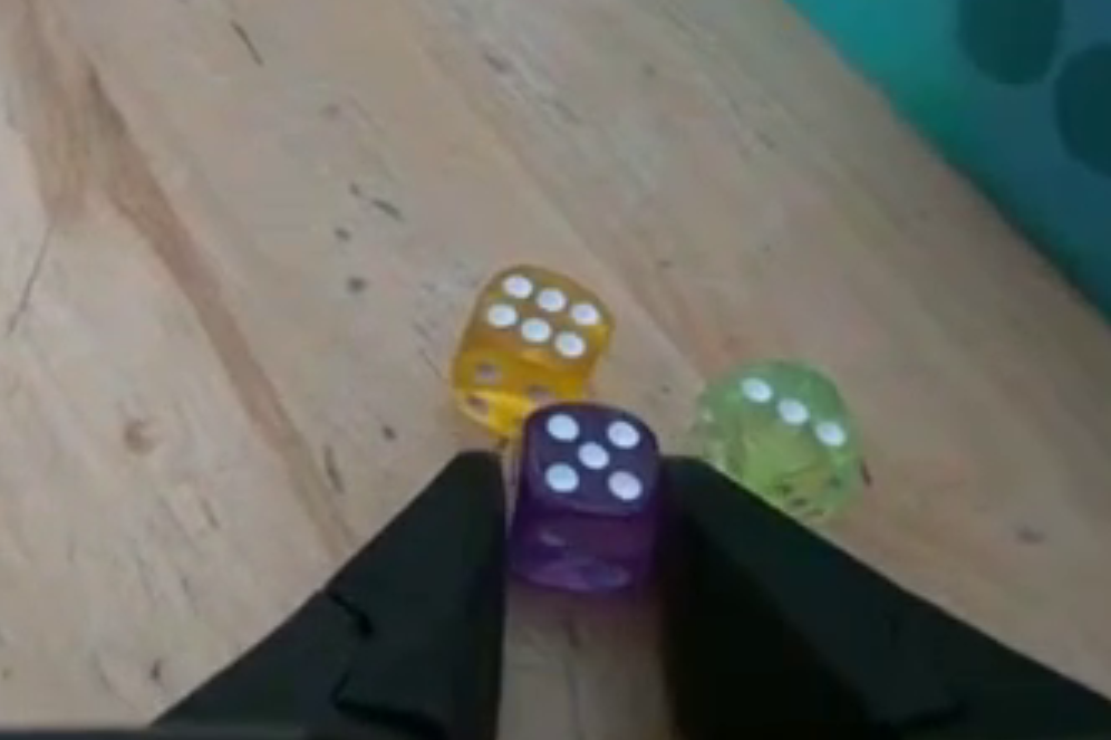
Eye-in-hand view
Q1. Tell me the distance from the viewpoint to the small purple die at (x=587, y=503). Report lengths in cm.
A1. about 9.3 centimetres

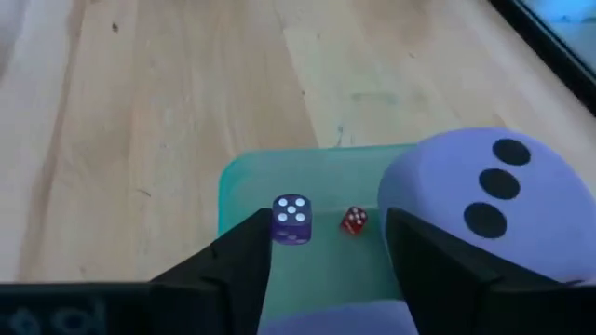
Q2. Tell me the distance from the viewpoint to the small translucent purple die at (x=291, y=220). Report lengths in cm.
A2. about 10.0 centimetres

